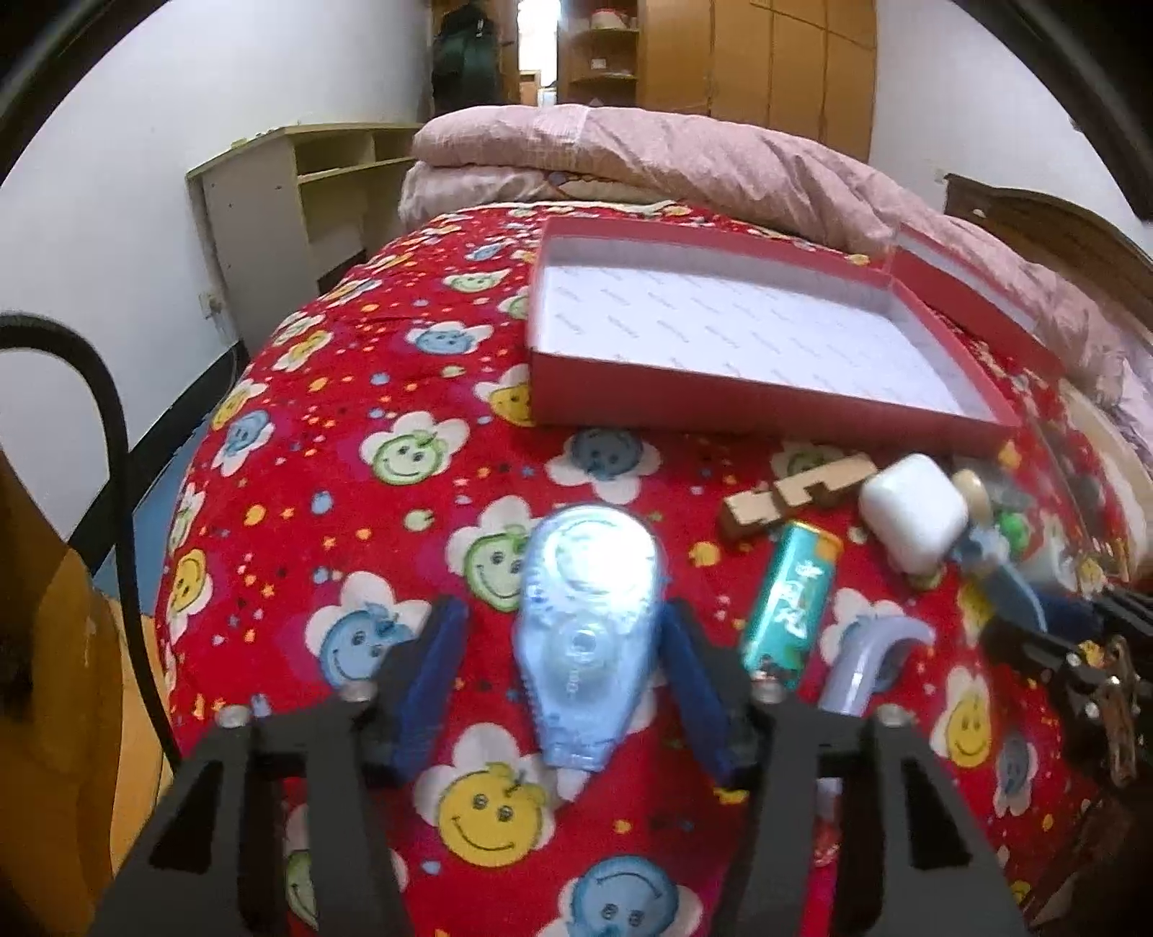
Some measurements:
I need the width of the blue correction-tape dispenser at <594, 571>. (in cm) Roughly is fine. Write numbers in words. Four centimetres.
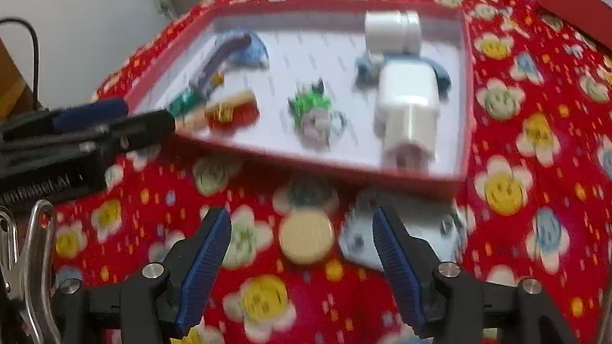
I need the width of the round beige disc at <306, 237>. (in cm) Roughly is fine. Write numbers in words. Three centimetres.
